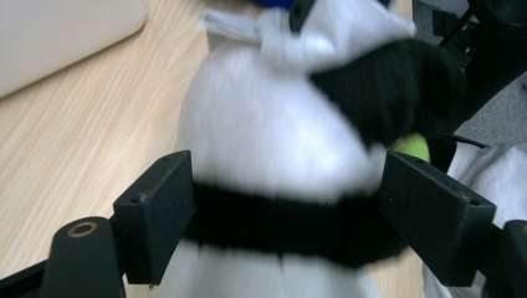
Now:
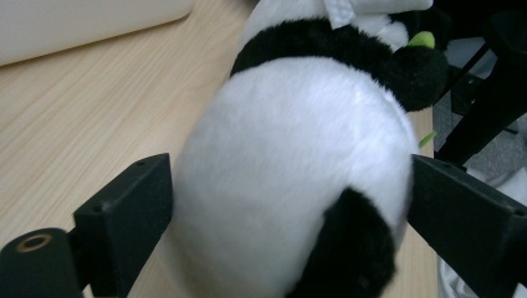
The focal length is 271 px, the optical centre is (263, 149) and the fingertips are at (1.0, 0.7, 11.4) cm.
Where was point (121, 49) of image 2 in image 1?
[76, 79]
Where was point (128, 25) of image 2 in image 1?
[78, 52]
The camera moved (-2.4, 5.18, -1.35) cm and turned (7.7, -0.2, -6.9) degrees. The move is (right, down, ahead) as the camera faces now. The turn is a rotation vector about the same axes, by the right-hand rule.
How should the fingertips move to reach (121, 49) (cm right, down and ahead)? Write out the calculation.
In image 1: (76, 79)
Lens distortion: small
Without the rotation = (76, 79) rotated by (-7.7, 0.2, 6.9) degrees = (90, 96)
Shift in y = 96 − 49 = 47 px
Pixels from centre = 96 − 149 = -53 px
Depth = (focal length × move down − pixels from centre × move ahead) ÷ shift = (271 × 5.18 − (-53) × (-1.35)) ÷ 47 = (1403.78 − 71.55) ÷ 47 = 1332.23 ÷ 47 = 28.3 cm
Right of the camera ≈ -15.0 cm
Down from the camera ≈ -10.6 cm
From the fingertips = (right, down, depth) − fingertips = (-15.0, -10.6, 28.3) − (1.0, 0.7, 11.4) = (-16.0, -11.3, 16.9) cm
Is that point where the fingertips would close? no
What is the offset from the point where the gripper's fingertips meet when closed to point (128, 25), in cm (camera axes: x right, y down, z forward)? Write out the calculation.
In image 1: (78, 52)
Lens distortion: small
Without the rotation = (78, 52) rotated by (-7.7, 0.2, 6.9) degrees = (97, 71)
Shift in y = 71 − 25 = 46 px
Pixels from centre = 71 − 149 = -78 px
Depth = (focal length × move down − pixels from centre × move ahead) ÷ shift = (271 × 5.18 − (-78) × (-1.35)) ÷ 46 = (1403.78 − 105.3) ÷ 46 = 1298.48 ÷ 46 = 28.2 cm
Right of the camera ≈ -14.2 cm
Down from the camera ≈ -13.1 cm
From the fingertips = (right, down, depth) − fingertips = (-14.2, -13.1, 28.2) − (1.0, 0.7, 11.4) = (-15.2, -13.8, 16.8) cm
Is that point where the fingertips would close? no
